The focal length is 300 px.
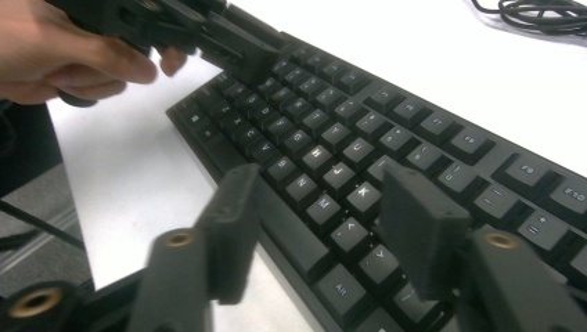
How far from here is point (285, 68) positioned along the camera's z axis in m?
0.23

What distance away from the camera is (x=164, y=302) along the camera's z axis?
0.167ft

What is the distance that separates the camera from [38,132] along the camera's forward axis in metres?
1.05

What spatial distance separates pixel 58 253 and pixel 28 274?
109mm

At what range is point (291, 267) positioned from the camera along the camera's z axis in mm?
145

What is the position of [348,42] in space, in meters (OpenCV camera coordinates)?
(0.050, -0.112, 0.272)

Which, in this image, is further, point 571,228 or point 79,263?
point 79,263

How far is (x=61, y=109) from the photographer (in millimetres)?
327

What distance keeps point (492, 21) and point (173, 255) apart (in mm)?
291

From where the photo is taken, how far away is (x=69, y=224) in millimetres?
1108

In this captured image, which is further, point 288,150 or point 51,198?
point 51,198

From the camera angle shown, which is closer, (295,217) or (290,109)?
(295,217)

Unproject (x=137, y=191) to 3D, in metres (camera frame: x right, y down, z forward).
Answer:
(-0.116, 0.019, 0.224)

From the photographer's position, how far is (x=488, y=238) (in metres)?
0.06

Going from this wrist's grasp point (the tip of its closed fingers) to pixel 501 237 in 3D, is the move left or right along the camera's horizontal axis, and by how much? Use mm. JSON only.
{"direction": "right", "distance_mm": 36}

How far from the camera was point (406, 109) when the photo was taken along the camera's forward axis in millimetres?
176

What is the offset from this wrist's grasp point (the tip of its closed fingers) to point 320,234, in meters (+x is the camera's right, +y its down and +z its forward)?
(0.005, 0.028, 0.037)

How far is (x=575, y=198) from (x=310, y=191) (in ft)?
0.37

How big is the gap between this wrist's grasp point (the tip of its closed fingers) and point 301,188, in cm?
5.2

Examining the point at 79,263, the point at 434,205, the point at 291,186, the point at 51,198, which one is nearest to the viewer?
the point at 434,205

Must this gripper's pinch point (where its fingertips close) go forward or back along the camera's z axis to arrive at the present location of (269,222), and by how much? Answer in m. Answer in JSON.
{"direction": "forward", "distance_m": 0.047}

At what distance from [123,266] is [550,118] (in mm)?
273

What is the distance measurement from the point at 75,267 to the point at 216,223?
4.001ft

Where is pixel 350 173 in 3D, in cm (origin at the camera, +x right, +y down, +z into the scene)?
(3.1, 0.4, 16.1)

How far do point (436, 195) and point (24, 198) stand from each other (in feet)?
5.48

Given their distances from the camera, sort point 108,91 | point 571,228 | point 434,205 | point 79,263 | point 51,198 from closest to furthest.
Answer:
1. point 434,205
2. point 571,228
3. point 108,91
4. point 79,263
5. point 51,198

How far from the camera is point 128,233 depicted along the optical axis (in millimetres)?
202
